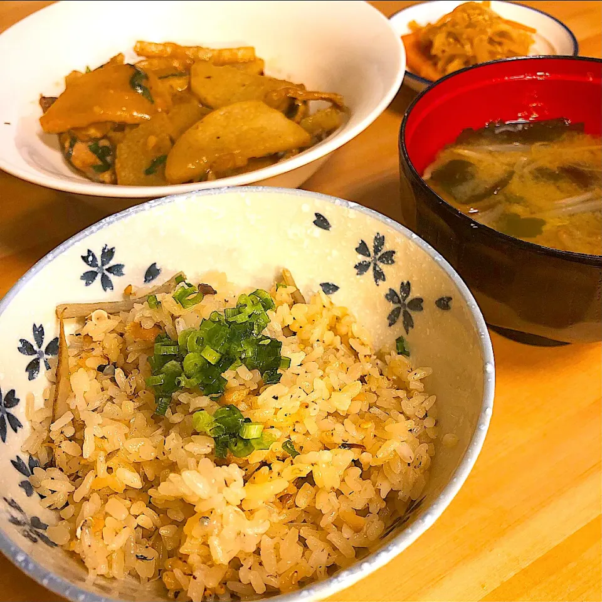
What's the depth of the stir-fried dish near (182, 116) in this frame?
Options: 38 centimeters | 75 centimeters
38 centimeters
Range to the orange food piece near (105, 100)?
Options: 73 centimeters | 19 centimeters | 143 centimeters | 37 centimeters
37 centimeters
How far is it from the orange food piece near (105, 100) over to the spot at pixel (537, 75)?
Options: 27 centimeters | 18 centimeters
18 centimeters
Which sits in front relative to the camera, the spot at pixel (537, 75) or the spot at pixel (341, 245)?
Options: the spot at pixel (537, 75) | the spot at pixel (341, 245)
the spot at pixel (341, 245)
In terms of distance from the camera, does the spot at pixel (126, 138) exceed the spot at pixel (364, 412)?
Options: No | Yes
Yes
Estimate the distance that separates the spot at pixel (364, 412) and the stir-fried dish near (182, 116).
Options: 16 centimeters | 8 centimeters | 36 centimeters
16 centimeters
